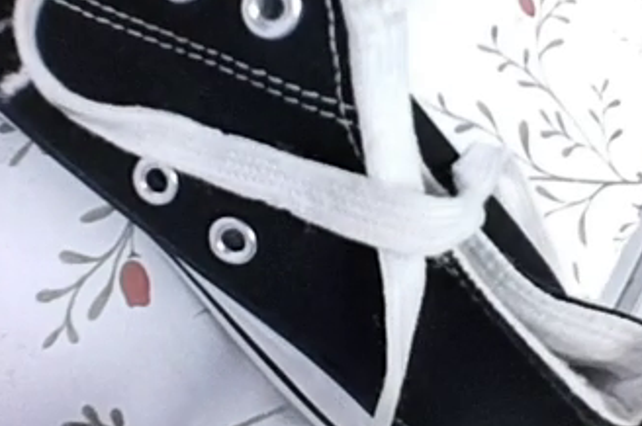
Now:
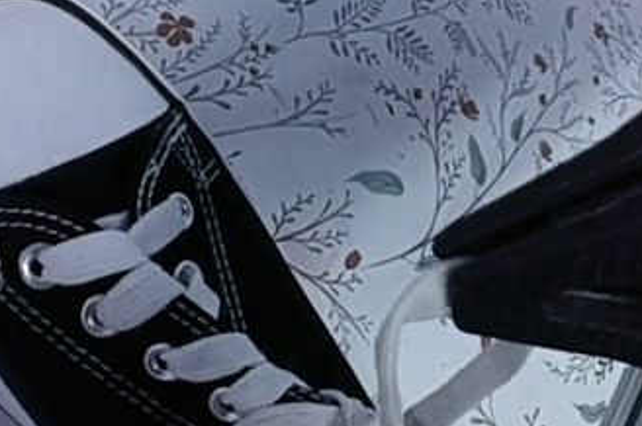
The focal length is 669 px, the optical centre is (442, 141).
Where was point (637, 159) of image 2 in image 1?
moved
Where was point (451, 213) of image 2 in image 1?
out of view
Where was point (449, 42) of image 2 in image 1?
out of view
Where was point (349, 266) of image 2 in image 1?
out of view
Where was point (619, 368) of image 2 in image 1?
out of view
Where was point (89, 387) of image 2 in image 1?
out of view
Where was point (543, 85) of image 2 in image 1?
out of view
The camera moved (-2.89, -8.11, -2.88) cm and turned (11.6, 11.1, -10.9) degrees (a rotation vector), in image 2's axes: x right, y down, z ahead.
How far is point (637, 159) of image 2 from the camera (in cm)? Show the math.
In image 1: it moved, so can't triangulate
Depth ≈ 10.6 cm
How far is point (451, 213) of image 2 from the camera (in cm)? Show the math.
In image 1: out of view, so can't triangulate
Depth ≈ 27.3 cm
